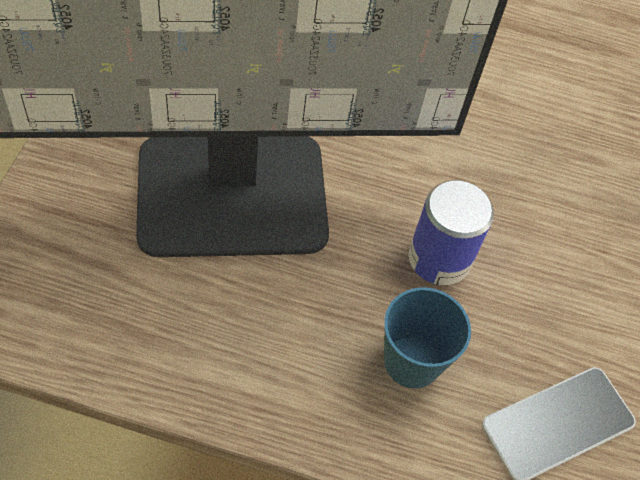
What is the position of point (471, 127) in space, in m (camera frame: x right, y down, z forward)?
(0.195, -0.145, 1.141)

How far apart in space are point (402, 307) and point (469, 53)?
26.5 cm

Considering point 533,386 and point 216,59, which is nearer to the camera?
point 216,59

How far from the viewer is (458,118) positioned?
0.956 m

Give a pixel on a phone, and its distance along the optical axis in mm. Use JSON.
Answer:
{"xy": [557, 424], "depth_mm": 925}

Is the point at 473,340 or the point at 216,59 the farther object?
the point at 473,340

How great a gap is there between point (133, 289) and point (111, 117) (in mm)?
191

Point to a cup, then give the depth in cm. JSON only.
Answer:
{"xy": [423, 336], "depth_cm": 96.3}

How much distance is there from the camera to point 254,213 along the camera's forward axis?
1028mm

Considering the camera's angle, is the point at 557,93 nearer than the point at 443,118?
No

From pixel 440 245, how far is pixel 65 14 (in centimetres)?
43.9

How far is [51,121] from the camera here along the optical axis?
0.906m

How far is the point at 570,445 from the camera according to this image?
0.914 m

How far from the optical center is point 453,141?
1126mm

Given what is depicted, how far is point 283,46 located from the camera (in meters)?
0.841

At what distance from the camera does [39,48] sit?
81.8 centimetres

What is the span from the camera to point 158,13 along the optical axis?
79.4cm

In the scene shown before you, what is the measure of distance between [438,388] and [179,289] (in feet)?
0.990

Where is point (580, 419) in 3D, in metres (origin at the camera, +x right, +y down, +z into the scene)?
(0.274, 0.189, 0.930)
